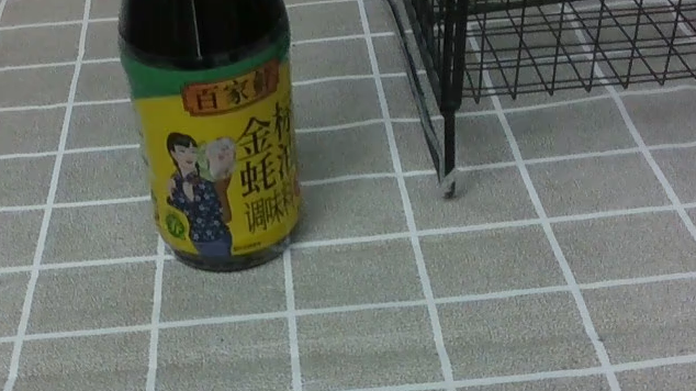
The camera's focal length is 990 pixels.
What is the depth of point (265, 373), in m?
0.33
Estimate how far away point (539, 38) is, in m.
0.47
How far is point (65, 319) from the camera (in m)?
0.36
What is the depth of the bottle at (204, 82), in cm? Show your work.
True size ≈ 5.3 cm
Opposite edges: (130, 88), (290, 77)
Size in pixels = √((290 - 130)² + (88 - 77)²) = 160 px
Distance from the camera = focal length · true size / size in pixels = 990 · 5.3 / 160 = 32.8 cm
